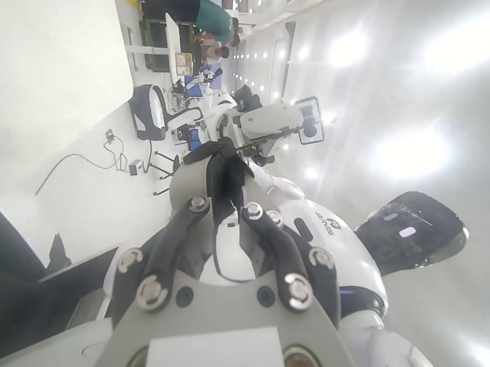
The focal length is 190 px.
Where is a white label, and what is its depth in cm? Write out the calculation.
Pixel: (247, 358)
Endpoints: (147, 357), (282, 357)
Apparent size = 282 - 147 = 135 px
Physical size ≈ 3.3 cm
Depth = focal length * physical size / apparent size = 190 * 3.3 / 135 = 4.6 cm
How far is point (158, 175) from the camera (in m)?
3.333
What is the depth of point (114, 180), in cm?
183.2
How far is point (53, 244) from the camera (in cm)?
67.6
